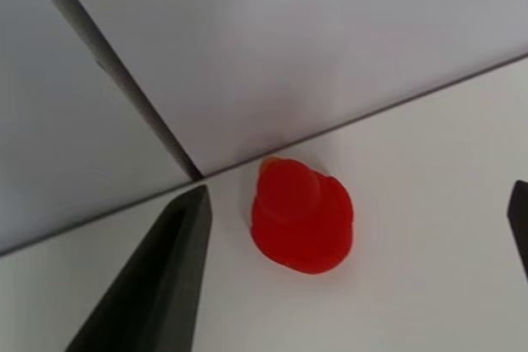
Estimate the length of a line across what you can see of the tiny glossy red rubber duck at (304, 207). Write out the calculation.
True size ≈ 4.5 cm
Edge pixels: (293, 269), (312, 170)
Size in pixels = √((312 − 293)² + (269 − 170)²) = 101 px
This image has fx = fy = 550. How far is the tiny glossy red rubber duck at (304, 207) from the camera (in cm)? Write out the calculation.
Distance from the camera = focal length × true size / size in pixels = 550 × 4.5 / 101 = 24.5 cm
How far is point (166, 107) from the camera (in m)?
0.21
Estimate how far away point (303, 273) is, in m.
0.26
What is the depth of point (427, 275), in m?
0.26
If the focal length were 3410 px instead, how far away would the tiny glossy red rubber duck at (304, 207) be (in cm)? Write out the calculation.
Distance from the camera = focal length × true size / size in pixels = 3410 × 4.5 / 101 = 151.9 cm
